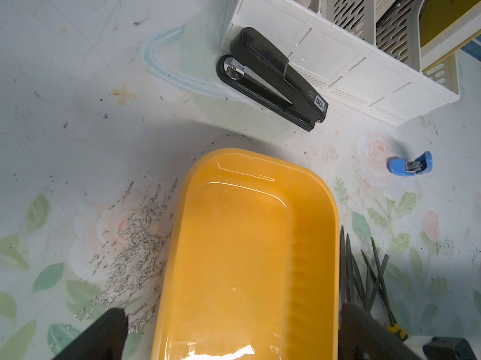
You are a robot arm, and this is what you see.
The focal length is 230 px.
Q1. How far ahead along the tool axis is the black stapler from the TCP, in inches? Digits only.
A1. 9

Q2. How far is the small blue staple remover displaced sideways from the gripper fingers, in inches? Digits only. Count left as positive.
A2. -11

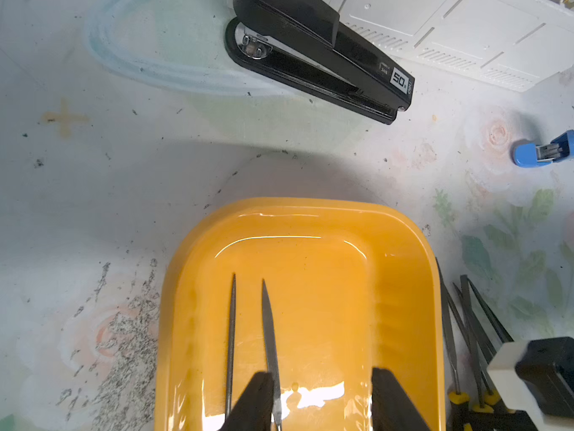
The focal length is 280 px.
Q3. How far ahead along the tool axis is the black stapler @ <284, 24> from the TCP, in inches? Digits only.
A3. 6

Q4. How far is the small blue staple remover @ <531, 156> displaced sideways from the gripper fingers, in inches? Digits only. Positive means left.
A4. -9

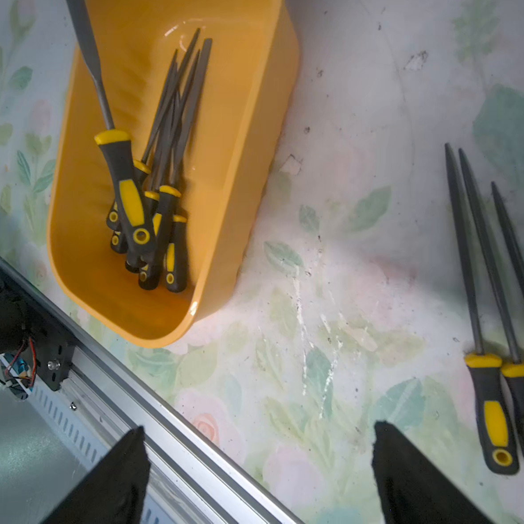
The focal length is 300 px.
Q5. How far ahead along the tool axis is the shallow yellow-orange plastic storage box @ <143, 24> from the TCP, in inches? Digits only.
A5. 9

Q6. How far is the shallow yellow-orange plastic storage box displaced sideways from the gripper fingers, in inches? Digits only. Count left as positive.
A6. 3

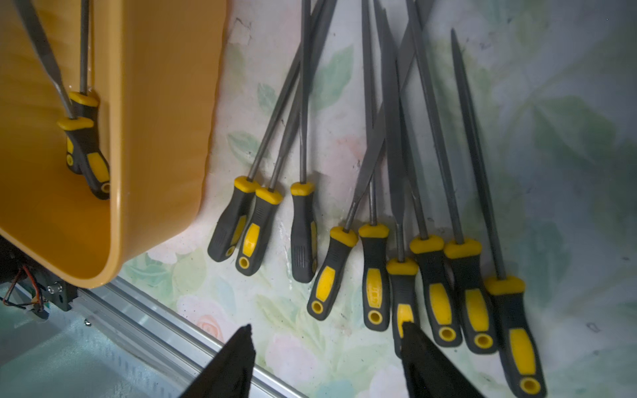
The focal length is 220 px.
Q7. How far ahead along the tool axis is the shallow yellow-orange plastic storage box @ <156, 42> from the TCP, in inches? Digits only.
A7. 2

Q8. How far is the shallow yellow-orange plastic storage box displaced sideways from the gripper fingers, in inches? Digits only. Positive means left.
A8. 3

